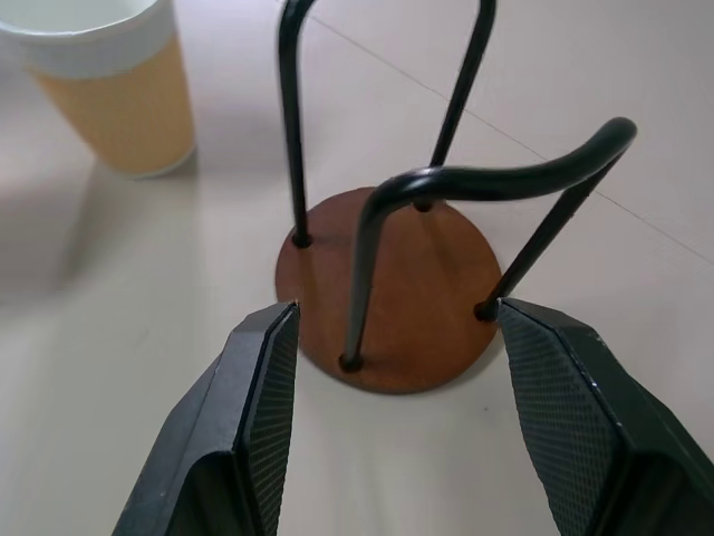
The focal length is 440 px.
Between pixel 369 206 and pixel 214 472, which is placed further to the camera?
pixel 369 206

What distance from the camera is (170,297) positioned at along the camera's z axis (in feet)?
0.672

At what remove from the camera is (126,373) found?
18.5 cm

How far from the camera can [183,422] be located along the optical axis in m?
0.064

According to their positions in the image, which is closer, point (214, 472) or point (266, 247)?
point (214, 472)

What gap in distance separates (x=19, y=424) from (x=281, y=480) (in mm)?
153

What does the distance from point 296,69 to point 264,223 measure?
0.110m

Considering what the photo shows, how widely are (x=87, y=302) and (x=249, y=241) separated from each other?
3.10 inches

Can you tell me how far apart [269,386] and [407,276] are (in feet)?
0.490

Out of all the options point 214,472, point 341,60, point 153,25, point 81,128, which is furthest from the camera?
point 341,60

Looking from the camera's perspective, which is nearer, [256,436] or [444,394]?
[256,436]

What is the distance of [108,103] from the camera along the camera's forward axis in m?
0.193

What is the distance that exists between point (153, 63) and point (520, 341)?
0.187 m

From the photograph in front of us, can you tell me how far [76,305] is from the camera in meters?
0.199

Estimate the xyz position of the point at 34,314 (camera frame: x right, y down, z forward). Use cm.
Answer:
(-14.3, 2.1, 19.6)

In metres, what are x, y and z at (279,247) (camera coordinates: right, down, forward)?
(-0.037, -0.010, 0.224)

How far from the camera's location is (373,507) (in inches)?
6.64

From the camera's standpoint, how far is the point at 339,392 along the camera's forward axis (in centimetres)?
19.0

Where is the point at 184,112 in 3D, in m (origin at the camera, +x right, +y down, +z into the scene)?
(-0.085, -0.079, 0.223)

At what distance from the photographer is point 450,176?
8.2 cm

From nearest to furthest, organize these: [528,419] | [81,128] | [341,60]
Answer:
1. [528,419]
2. [81,128]
3. [341,60]

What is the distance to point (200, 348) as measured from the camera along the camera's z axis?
0.634 ft

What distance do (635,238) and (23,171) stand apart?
0.339 meters
